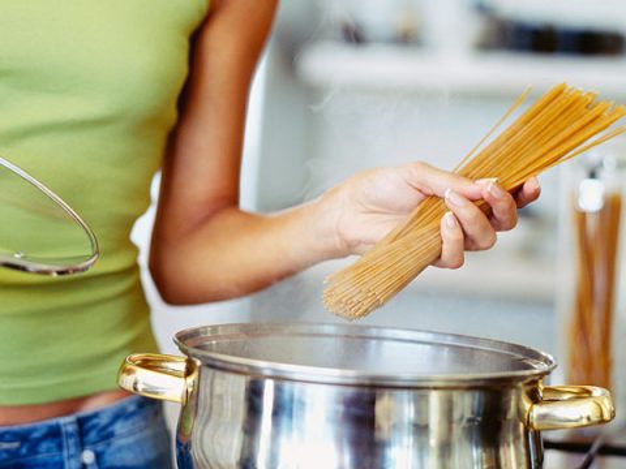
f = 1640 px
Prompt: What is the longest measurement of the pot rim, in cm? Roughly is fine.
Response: 23 centimetres

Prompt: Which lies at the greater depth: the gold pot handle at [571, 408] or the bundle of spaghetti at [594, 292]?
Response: The bundle of spaghetti

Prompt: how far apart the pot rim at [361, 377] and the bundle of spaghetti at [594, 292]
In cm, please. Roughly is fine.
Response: 73 centimetres

